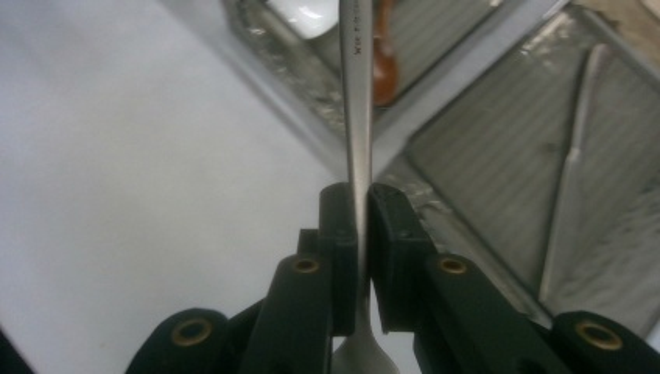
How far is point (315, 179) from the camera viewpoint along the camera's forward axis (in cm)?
24.8

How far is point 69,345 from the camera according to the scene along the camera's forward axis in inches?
8.36

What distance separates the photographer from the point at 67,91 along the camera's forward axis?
247 millimetres

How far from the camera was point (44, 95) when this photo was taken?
0.24 meters

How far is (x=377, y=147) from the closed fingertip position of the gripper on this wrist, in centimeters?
15.1

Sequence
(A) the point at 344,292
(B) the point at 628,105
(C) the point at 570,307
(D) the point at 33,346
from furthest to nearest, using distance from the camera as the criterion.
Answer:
(B) the point at 628,105 → (C) the point at 570,307 → (D) the point at 33,346 → (A) the point at 344,292

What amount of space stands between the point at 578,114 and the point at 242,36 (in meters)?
0.28

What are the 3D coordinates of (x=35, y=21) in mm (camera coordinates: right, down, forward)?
(-224, -126, 256)

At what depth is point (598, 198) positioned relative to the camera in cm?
26.3

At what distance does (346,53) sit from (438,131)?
0.19 meters

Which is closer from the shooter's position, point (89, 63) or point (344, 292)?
point (344, 292)

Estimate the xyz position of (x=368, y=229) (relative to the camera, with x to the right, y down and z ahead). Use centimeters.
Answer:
(1.0, 1.1, 8.8)

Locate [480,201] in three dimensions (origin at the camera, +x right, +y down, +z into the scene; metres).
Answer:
(0.113, 0.011, 0.254)

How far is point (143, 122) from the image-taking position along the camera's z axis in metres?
0.25

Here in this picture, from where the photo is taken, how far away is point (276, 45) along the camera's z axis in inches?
10.44

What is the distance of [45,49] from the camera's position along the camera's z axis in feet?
0.83

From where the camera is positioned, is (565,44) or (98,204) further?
(565,44)

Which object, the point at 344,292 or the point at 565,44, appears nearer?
the point at 344,292

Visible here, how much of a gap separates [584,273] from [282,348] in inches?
11.07

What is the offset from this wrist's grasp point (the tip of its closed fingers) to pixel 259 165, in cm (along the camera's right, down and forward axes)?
(-6.0, -2.2, 13.5)

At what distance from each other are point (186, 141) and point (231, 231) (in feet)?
0.24

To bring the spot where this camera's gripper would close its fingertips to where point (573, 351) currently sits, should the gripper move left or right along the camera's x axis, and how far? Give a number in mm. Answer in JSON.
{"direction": "right", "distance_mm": 29}

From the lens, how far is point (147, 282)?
22.4cm

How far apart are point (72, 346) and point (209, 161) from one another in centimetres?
14.5

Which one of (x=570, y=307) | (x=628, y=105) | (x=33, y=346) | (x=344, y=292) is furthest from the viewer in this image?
(x=628, y=105)

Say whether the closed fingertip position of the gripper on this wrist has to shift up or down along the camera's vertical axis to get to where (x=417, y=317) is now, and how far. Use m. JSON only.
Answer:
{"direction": "down", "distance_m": 0.022}

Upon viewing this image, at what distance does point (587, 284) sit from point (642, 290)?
42mm
